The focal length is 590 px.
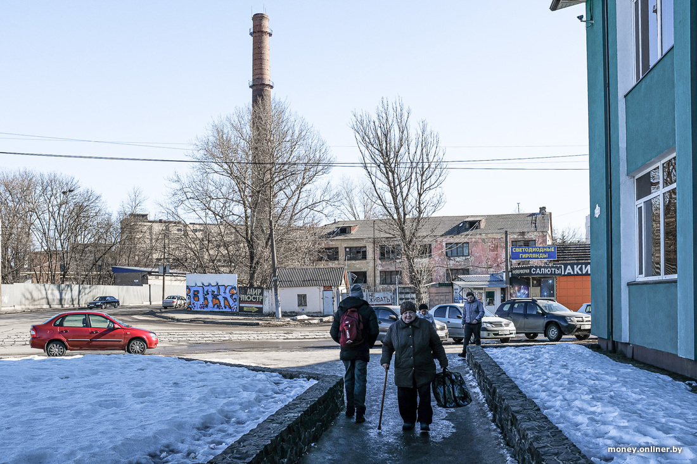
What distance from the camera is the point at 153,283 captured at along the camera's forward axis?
6588 centimetres

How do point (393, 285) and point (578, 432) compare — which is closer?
point (578, 432)

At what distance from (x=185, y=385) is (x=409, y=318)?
2.96 meters

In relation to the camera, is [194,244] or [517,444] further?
[194,244]

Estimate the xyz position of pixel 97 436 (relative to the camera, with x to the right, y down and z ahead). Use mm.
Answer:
(-2046, 1671, 4844)

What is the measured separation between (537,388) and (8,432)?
5.95m

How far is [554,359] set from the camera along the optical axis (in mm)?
10352

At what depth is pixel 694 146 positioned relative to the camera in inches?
293

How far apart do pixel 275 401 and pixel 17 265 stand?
204 ft

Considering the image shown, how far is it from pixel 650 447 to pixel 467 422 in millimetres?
3849

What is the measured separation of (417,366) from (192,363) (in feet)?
15.2

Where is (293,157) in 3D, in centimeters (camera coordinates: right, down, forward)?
(-431, -581, 4612)

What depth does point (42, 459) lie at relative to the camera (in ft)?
14.2

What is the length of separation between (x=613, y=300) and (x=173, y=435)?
910cm

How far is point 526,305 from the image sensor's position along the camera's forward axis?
23.0 meters

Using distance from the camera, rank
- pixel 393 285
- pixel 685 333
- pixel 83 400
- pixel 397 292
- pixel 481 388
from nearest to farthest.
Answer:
pixel 83 400, pixel 685 333, pixel 481 388, pixel 397 292, pixel 393 285

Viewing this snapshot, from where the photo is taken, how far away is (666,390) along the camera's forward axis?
23.2ft

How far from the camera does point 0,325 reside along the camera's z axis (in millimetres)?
32625

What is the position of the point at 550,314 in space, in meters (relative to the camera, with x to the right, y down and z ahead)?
(7.51, 3.08, 22.02)

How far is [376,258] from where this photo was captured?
58906 mm

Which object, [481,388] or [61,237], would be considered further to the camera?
[61,237]

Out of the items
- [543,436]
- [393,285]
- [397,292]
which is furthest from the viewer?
[393,285]

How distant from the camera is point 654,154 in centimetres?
931
